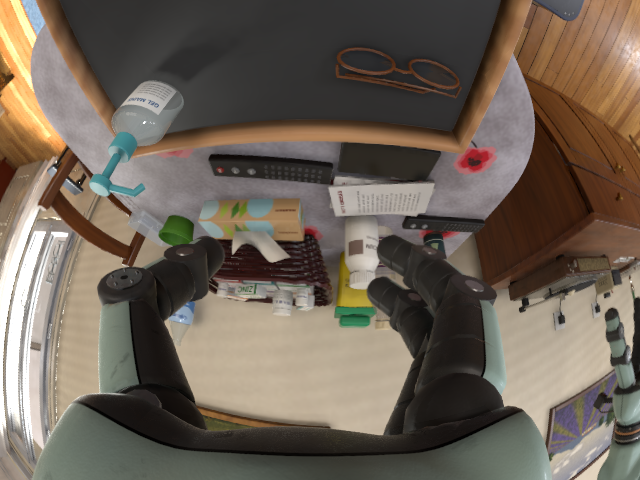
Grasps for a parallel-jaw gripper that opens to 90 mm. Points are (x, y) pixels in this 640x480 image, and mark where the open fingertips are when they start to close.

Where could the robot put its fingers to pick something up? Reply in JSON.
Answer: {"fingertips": [[268, 181], [272, 146]]}

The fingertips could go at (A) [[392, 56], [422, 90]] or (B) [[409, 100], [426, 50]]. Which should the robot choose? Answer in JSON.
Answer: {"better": "B", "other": "slips"}

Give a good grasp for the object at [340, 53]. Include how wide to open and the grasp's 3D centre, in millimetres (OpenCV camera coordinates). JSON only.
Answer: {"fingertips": [[393, 91], [402, 49]], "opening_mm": 51, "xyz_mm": [77, -166, 193]}

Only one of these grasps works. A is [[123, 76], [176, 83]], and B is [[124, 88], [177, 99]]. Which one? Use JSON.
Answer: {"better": "B", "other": "slips"}

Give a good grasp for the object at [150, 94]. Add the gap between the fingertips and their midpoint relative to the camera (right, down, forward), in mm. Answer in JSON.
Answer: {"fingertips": [[129, 83], [172, 106]], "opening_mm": 65, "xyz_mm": [-191, -164, 195]}

